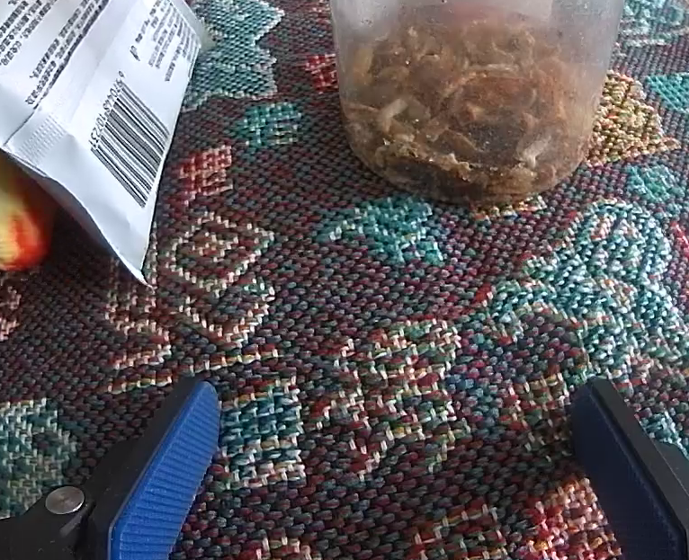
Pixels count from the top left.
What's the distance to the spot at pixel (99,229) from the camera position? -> 0.133 m
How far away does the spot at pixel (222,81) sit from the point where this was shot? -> 0.199 m
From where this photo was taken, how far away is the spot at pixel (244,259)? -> 0.150 m
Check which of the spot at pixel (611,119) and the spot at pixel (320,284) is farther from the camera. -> The spot at pixel (611,119)
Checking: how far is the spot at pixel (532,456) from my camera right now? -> 0.113 m
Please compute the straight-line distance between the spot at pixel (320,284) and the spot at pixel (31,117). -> 0.083 m
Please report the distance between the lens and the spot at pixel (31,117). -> 0.109 m
